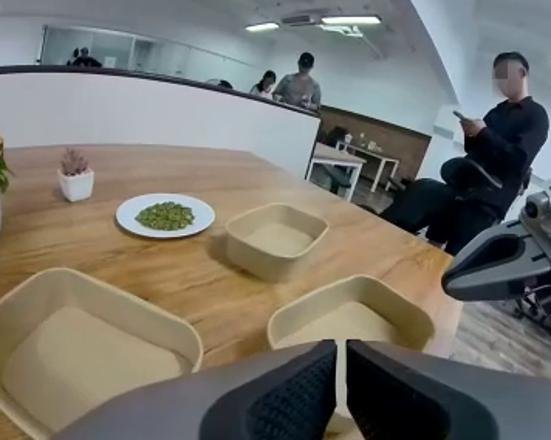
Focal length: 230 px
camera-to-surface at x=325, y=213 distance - 0.58 meters
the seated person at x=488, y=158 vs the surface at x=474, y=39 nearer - the seated person at x=488, y=158
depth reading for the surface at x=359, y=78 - 4.41 meters
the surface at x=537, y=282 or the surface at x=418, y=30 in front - the surface at x=537, y=282
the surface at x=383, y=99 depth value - 4.14 meters
